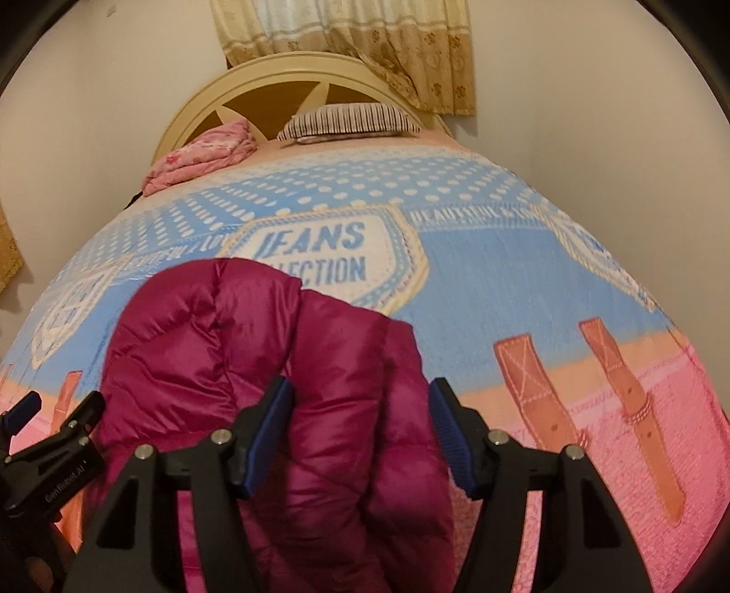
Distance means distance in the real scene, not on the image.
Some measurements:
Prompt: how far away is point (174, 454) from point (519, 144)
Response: 1.990m.

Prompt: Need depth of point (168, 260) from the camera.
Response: 0.418m.

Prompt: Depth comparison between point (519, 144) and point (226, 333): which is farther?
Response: Point (519, 144).

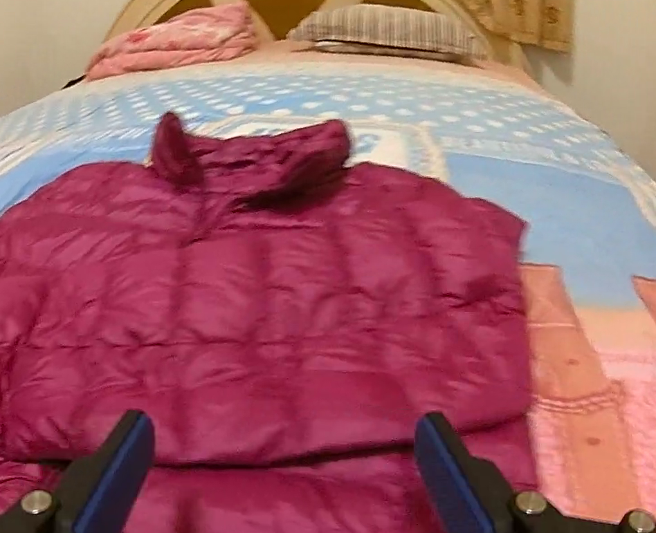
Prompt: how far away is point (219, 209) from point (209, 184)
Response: 0.039m.

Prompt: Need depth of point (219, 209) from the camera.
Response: 0.304m.

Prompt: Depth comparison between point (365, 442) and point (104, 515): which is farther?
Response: Point (365, 442).

